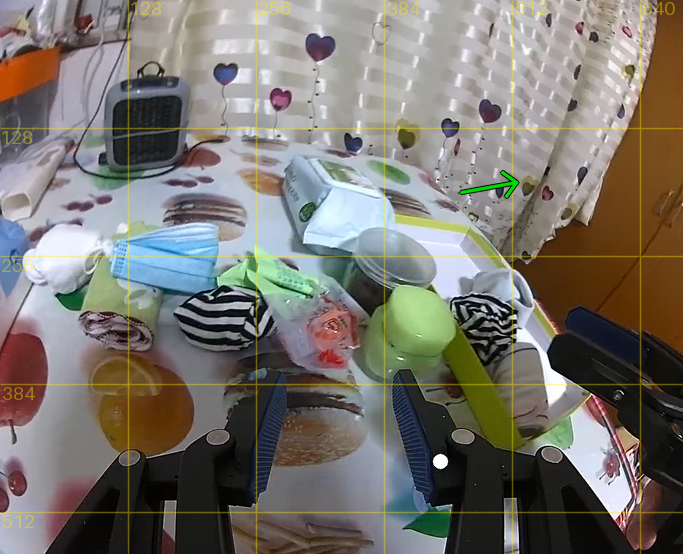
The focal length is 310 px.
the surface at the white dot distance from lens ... 3 inches
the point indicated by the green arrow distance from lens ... 32 inches
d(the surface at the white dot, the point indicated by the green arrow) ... 38 inches
